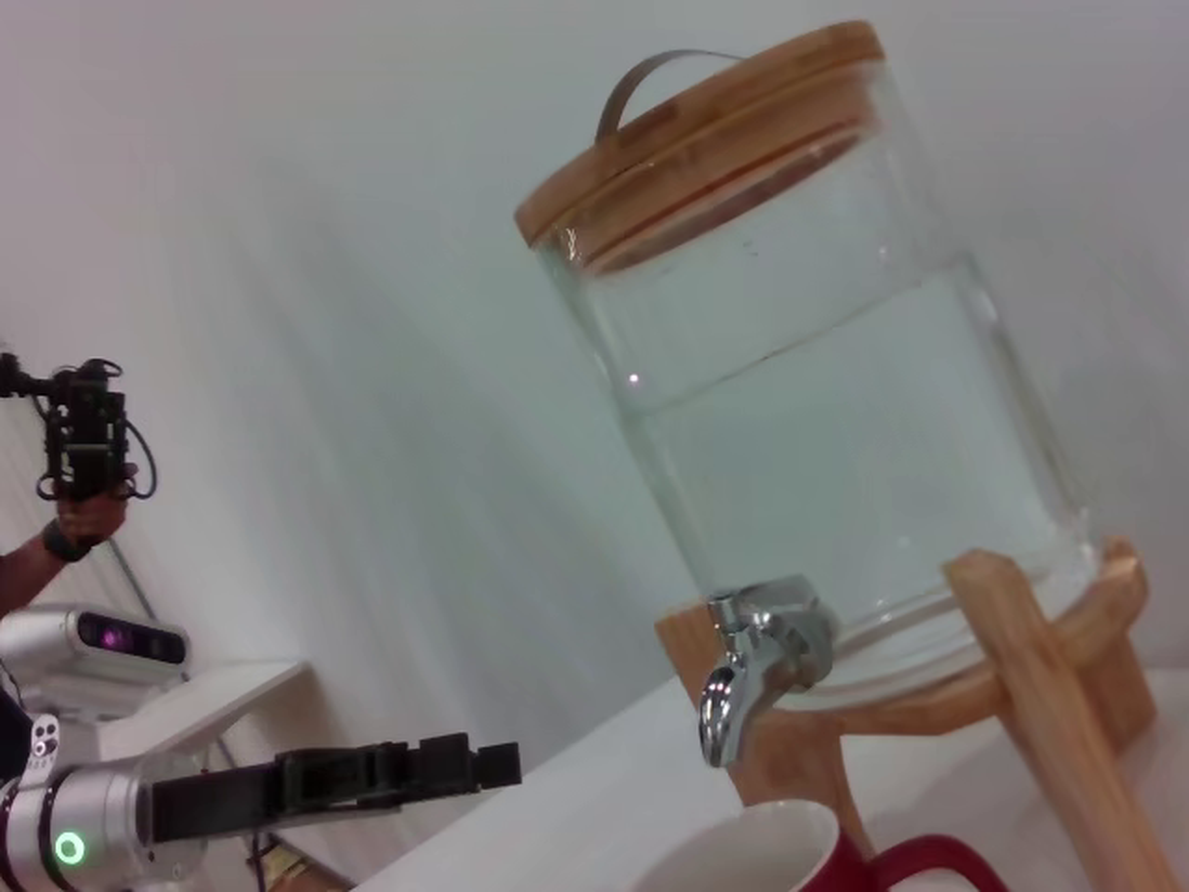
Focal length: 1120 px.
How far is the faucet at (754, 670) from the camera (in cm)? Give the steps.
Actual span ≈ 3.9 cm
Opposite edges: (716, 667), (823, 677)
Span in the image = √((823 − 716)² + (677 − 667)²) = 107 px
Depth = focal length × actual span ÷ span in the image = 1120 × 3.9 ÷ 107 = 40.8 cm
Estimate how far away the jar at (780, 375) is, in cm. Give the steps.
Actual span ≈ 14.0 cm
Opposite edges: (628, 442), (983, 286)
Span in the image = √((983 − 628)² + (442 − 286)²) = 388 px
Depth = focal length × actual span ÷ span in the image = 1120 × 14.0 ÷ 388 = 40.4 cm
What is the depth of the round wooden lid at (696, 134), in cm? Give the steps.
Actual span ≈ 14.3 cm
Opposite edges: (518, 224), (879, 44)
Span in the image = √((879 − 518)² + (224 − 44)²) = 403 px
Depth = focal length × actual span ÷ span in the image = 1120 × 14.3 ÷ 403 = 39.7 cm
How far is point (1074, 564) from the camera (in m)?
0.400
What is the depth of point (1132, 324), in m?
0.513
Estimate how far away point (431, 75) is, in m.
0.855
